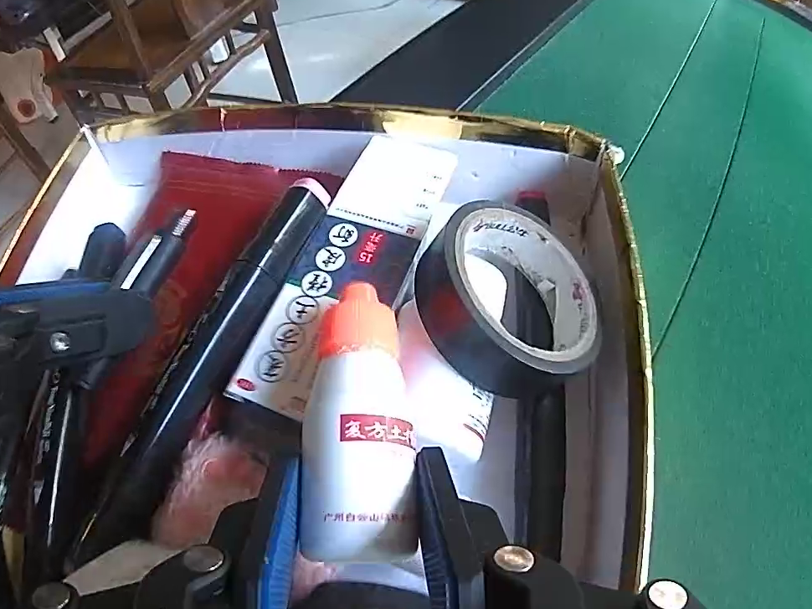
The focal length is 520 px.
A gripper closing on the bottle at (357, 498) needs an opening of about 2.5cm.
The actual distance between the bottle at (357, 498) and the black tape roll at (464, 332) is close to 5.2cm.
